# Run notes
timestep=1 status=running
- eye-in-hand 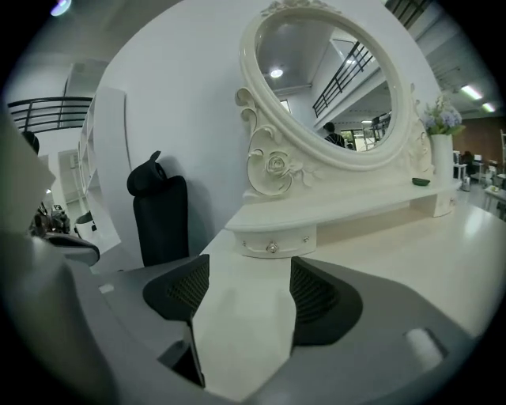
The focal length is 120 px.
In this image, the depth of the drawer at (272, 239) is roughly 23 centimeters.
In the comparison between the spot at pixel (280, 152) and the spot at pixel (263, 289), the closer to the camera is the spot at pixel (263, 289).
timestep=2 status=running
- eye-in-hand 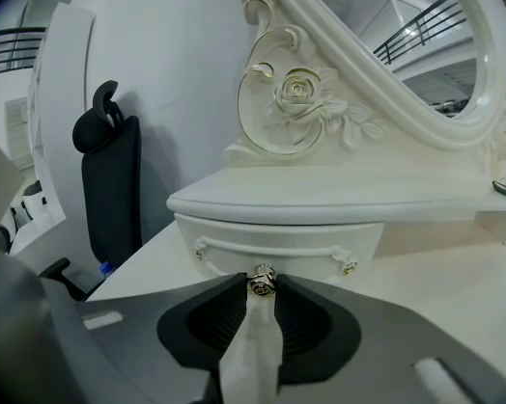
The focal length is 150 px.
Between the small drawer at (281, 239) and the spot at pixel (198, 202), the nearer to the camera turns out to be the small drawer at (281, 239).
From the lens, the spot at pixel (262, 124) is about 19 centimeters away.
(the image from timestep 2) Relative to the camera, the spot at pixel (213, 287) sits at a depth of 8 centimeters.
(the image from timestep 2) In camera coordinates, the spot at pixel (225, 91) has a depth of 26 centimeters.
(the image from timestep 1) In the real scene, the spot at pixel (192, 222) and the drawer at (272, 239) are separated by 48 centimeters, point to point.
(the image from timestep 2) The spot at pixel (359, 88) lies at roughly 13 centimeters from the camera.
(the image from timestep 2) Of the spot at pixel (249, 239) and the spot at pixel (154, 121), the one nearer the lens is the spot at pixel (249, 239).
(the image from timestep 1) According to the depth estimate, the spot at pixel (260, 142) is 29 centimeters from the camera.
